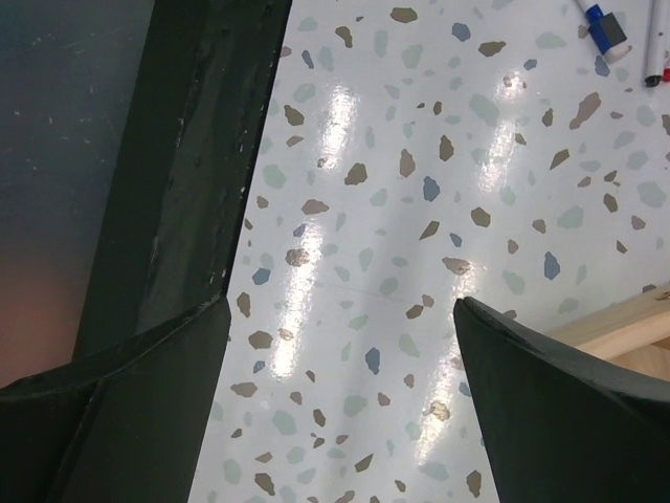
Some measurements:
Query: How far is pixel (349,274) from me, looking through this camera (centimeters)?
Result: 31.4
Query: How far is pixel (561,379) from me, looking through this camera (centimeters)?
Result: 7.7
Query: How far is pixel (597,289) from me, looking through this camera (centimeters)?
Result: 29.1
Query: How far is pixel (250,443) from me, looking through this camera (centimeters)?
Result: 32.0
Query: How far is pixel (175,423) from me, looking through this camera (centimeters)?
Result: 10.4
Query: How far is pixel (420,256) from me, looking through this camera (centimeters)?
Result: 30.8
